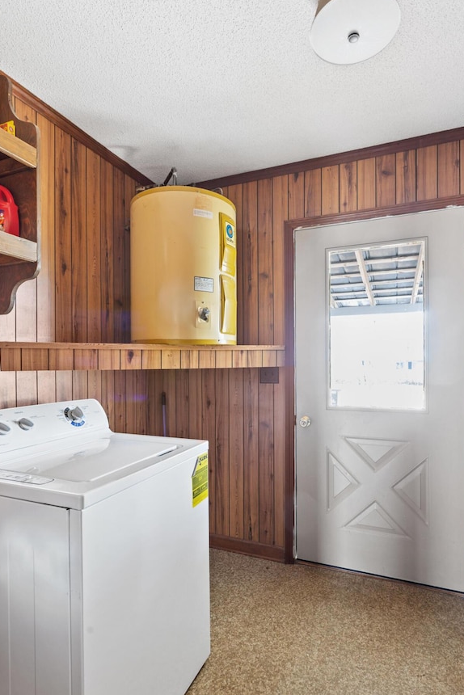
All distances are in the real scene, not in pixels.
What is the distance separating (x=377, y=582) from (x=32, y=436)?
1.95 m

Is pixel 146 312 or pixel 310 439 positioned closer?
pixel 146 312

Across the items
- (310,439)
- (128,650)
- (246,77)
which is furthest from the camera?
(310,439)

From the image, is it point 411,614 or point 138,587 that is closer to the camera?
point 138,587

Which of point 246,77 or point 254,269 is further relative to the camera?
point 254,269

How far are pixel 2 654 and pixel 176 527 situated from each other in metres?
0.60

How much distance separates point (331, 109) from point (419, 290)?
101 cm

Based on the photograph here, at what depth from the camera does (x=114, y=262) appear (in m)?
2.33

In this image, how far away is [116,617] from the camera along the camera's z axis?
1.13 metres

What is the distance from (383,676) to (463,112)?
2499 millimetres

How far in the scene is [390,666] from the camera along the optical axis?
1589mm

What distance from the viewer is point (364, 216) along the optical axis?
226 cm

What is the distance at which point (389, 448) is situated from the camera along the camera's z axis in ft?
7.20

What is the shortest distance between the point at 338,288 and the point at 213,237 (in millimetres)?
802

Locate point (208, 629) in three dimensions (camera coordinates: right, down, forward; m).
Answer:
(-0.10, 1.17, 1.63)

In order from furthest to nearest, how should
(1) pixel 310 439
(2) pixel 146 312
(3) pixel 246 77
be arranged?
(1) pixel 310 439, (2) pixel 146 312, (3) pixel 246 77

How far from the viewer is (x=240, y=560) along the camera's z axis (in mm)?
2448

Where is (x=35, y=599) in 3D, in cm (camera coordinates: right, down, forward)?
(-54, 69, 109)

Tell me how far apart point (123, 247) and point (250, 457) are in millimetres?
1502

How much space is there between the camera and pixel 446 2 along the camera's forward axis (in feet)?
4.36

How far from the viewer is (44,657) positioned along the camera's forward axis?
108 centimetres

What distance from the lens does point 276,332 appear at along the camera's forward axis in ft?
8.08

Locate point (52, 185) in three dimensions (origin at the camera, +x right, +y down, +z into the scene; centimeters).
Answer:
(-83, -75, 190)
